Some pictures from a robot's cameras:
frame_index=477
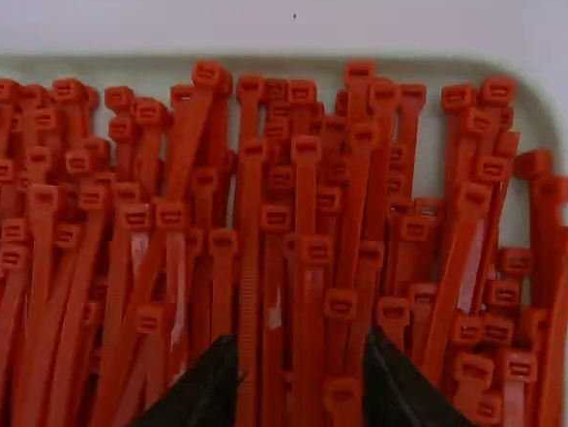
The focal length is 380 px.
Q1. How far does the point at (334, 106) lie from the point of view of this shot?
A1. around 13.1 cm

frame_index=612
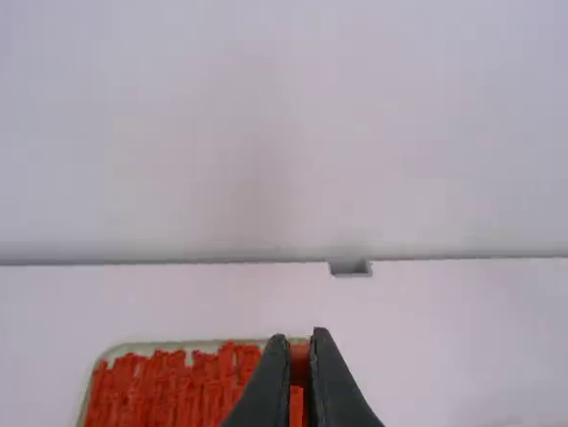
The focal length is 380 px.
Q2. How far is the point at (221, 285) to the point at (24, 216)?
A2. around 27.1 cm

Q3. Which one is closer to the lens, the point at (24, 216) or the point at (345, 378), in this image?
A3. the point at (345, 378)

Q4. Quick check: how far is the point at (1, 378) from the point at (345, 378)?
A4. around 48.5 cm

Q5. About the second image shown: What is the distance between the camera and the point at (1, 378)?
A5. around 41.1 cm

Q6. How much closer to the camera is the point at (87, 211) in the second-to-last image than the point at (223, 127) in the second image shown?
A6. 33.1 cm

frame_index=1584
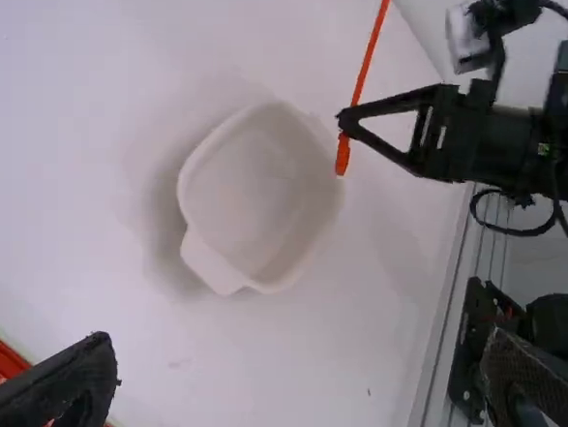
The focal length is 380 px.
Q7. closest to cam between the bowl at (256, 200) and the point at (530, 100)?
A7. the bowl at (256, 200)

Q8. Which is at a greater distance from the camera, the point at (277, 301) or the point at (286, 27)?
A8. the point at (286, 27)

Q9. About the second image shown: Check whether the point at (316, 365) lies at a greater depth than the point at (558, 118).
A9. nope

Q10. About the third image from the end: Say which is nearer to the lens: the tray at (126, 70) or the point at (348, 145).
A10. the point at (348, 145)

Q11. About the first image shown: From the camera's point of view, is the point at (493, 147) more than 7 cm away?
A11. yep

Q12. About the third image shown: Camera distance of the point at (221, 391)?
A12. around 31.2 cm

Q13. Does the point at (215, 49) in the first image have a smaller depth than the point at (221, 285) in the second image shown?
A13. yep

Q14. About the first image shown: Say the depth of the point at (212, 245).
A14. around 11.5 cm

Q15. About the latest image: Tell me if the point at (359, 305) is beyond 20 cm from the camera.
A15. yep

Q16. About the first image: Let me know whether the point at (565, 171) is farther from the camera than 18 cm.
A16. nope

